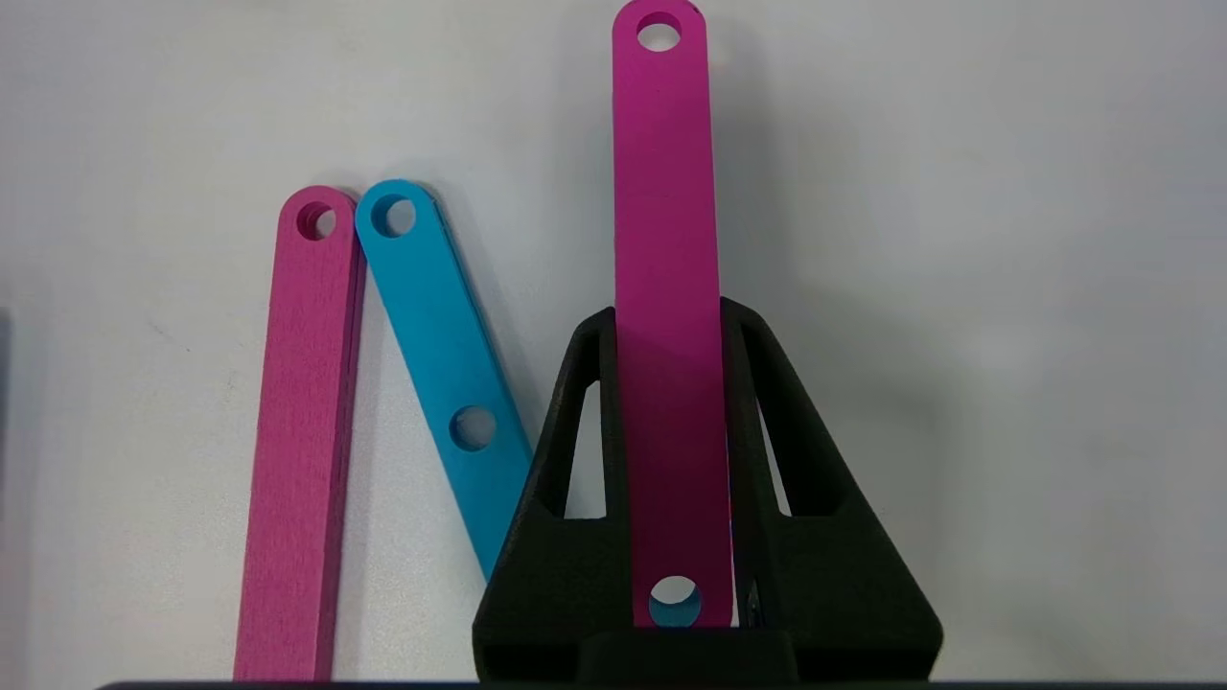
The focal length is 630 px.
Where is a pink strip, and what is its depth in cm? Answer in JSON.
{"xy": [667, 317], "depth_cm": 12.1}
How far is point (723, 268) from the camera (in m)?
0.142
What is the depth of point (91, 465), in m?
0.144
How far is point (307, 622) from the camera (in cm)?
13.3
